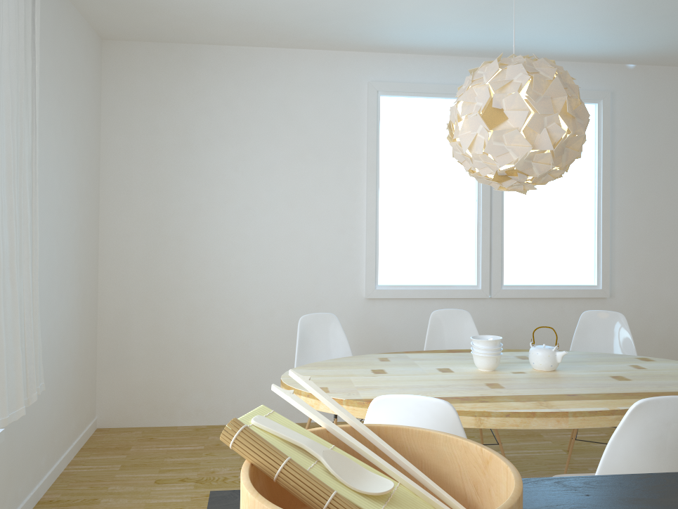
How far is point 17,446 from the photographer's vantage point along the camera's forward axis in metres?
2.95

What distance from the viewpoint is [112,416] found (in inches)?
173

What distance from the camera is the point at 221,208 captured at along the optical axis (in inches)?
174

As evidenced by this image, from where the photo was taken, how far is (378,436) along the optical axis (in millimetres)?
1010

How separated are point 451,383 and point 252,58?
2778mm

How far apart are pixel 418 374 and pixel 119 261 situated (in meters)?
2.41

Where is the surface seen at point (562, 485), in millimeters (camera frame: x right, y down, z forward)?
(405, 417, 1154)

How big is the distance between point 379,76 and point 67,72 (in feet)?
6.99

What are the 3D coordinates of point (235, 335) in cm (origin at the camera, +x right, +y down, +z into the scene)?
(-74, 58, 447)

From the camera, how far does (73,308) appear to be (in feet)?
12.4

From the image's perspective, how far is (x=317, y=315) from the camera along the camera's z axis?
3.72 m

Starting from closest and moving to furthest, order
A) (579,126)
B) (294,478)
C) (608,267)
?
(294,478), (579,126), (608,267)

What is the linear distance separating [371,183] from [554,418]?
2463 millimetres

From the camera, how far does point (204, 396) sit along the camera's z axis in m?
4.46

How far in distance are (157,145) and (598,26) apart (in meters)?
3.04

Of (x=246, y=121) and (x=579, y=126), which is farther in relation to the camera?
(x=246, y=121)

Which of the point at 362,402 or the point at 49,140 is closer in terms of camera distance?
the point at 362,402

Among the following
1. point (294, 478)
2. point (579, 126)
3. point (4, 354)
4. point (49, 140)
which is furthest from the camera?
point (49, 140)

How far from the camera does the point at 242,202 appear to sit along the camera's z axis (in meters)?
4.43

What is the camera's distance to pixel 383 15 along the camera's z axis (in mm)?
3711

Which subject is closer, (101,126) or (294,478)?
(294,478)

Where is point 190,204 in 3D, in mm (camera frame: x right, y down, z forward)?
(-1050, -352, 4389)

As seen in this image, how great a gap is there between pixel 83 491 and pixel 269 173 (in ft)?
7.52
